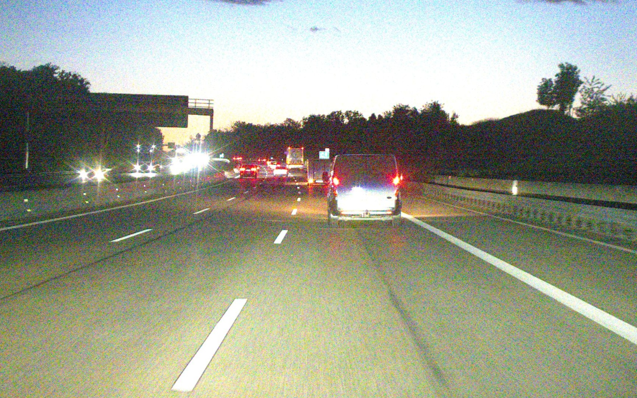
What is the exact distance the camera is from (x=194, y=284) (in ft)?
57.0

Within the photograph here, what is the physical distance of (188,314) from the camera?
13864 mm

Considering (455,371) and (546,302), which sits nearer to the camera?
(455,371)

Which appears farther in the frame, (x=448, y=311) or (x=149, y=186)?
(x=149, y=186)

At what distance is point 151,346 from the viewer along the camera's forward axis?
11346 mm

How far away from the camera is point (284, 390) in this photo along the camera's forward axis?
356 inches

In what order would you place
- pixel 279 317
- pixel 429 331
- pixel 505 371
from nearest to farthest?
pixel 505 371 < pixel 429 331 < pixel 279 317

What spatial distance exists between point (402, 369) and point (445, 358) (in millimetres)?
724

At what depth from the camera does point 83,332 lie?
12.2 meters

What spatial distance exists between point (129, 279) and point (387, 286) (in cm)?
365

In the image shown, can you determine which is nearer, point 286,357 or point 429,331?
point 286,357

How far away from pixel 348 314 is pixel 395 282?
396 cm

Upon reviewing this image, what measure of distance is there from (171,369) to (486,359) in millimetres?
2644

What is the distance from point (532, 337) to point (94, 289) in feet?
21.7

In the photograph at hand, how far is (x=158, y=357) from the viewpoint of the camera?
1066 centimetres

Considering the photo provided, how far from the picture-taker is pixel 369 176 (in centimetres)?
3268

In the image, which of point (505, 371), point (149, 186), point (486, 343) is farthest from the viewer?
point (149, 186)

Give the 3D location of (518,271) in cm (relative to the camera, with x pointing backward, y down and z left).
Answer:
(-1936, 110, -304)

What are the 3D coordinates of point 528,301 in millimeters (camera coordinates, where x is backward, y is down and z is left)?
(-15219, 1217, -2500)

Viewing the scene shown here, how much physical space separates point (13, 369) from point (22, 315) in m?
3.69

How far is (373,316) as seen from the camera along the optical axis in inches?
539

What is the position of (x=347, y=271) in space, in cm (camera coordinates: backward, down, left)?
(-1945, 111, -44)

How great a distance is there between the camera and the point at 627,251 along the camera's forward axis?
2422 cm
